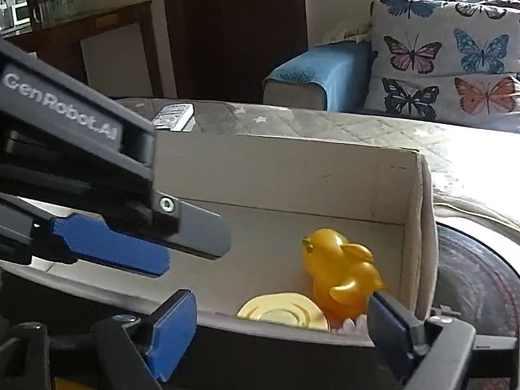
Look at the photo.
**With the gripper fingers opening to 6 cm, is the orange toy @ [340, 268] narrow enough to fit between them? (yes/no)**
Yes.

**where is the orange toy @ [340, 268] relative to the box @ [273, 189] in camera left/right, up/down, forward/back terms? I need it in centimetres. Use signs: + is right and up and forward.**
[4.2, -4.9, -10.9]

